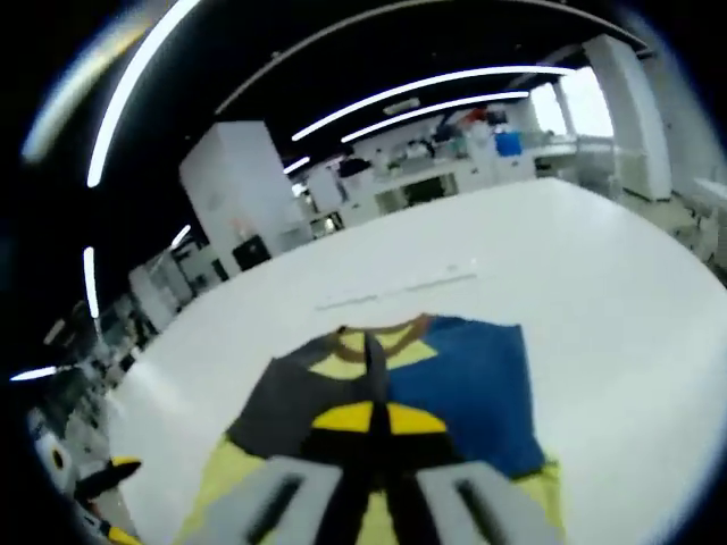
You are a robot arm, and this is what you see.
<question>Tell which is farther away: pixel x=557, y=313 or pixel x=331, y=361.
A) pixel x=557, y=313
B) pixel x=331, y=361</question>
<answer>B)</answer>
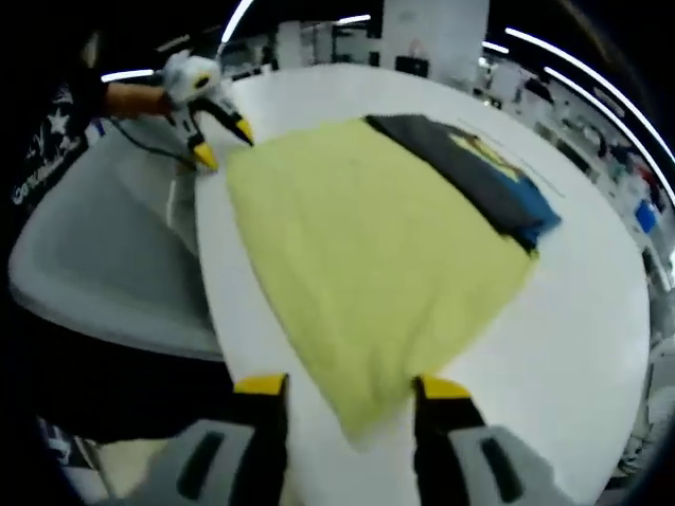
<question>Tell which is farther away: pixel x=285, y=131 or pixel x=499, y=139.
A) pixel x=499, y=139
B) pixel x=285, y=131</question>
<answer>A)</answer>
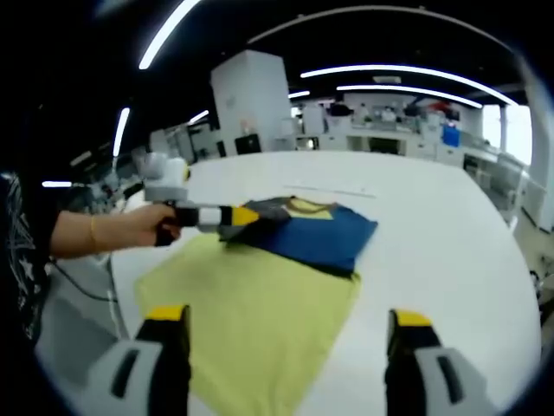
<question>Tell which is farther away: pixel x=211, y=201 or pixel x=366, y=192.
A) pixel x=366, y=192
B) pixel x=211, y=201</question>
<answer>B)</answer>
